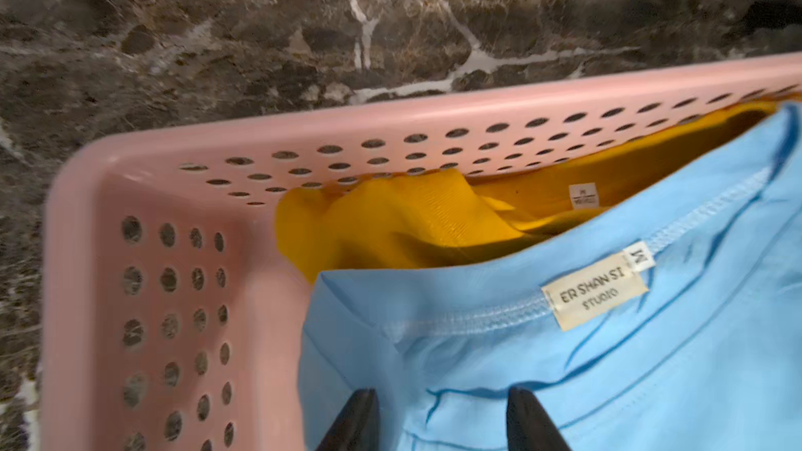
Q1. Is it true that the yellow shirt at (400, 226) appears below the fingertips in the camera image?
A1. no

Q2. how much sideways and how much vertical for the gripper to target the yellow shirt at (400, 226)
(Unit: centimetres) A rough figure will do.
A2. left by 2 cm, up by 2 cm

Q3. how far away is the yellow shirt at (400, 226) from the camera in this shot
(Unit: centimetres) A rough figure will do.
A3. around 14 cm

